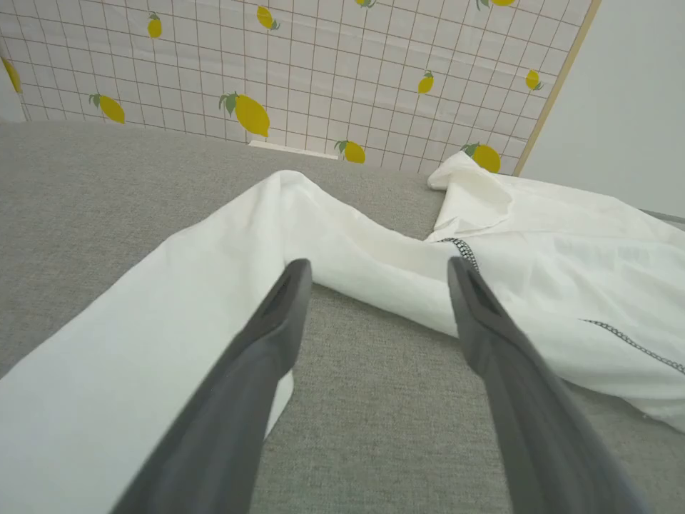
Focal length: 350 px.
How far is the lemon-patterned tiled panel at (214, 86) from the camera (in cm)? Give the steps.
Physical size ≈ 124.7 cm
Opposite edges: (22, 86), (554, 86)
Apparent size = 554 - 22 = 532 px
Depth = focal length · physical size / apparent size = 350 · 124.7 / 532 = 82.0 cm
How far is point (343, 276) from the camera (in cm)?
20.6
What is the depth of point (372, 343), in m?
0.187
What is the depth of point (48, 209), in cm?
22.7
